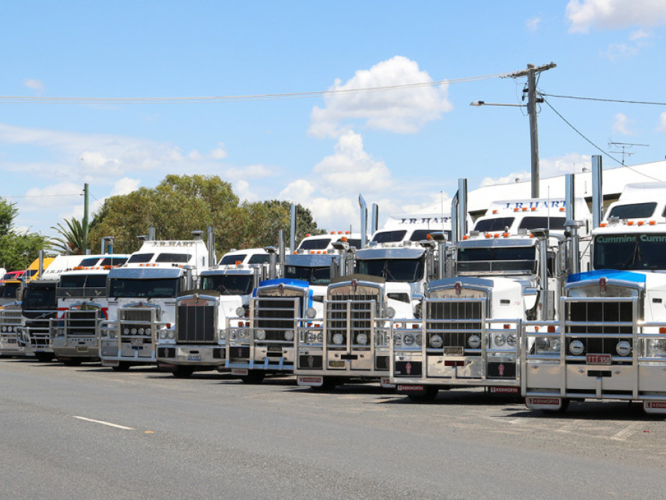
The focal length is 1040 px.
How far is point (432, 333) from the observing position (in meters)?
19.6

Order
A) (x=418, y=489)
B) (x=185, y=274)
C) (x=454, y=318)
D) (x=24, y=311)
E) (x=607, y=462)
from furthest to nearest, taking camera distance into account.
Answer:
(x=24, y=311) → (x=185, y=274) → (x=454, y=318) → (x=607, y=462) → (x=418, y=489)

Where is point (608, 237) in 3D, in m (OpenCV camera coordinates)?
(5.01, -0.23, 18.79)

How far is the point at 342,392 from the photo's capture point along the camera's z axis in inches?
897

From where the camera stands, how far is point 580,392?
1654 centimetres

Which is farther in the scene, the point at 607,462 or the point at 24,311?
the point at 24,311

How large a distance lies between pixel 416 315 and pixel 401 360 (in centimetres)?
191

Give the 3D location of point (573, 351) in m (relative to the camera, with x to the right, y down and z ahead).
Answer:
(3.90, 1.65, 16.79)

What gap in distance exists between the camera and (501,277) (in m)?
21.0

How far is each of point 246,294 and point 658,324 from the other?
555 inches

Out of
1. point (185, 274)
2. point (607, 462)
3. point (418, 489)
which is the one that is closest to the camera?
point (418, 489)

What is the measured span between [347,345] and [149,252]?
13344 mm

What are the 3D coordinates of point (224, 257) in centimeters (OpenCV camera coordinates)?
(-354, 24, 3377)

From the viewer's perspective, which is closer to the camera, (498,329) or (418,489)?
(418,489)

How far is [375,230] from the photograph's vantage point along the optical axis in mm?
31103

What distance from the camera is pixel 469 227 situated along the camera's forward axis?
98.3 feet

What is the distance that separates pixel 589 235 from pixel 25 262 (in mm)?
61126

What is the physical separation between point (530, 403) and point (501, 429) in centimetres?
242

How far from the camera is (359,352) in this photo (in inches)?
874

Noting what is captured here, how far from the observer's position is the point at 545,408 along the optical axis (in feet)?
56.1

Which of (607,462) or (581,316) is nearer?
(607,462)

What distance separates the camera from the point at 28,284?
36966 millimetres

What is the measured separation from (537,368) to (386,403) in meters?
3.63
